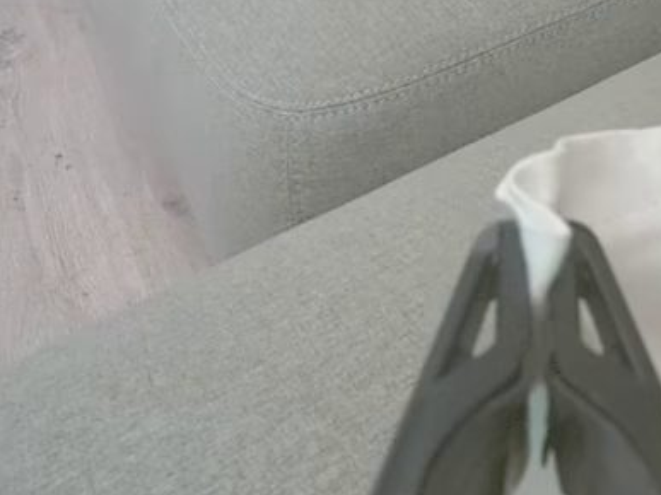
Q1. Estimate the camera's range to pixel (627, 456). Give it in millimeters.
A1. That's 69 millimeters.

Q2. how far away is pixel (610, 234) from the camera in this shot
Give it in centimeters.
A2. I'd say 10.9 centimeters.

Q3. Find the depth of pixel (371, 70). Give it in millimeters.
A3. Close to 498 millimeters.

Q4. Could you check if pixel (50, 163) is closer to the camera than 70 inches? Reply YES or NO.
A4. YES

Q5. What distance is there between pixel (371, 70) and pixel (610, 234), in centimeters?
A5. It's about 40.3 centimeters.

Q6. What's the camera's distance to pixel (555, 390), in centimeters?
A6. That's 7.8 centimeters.

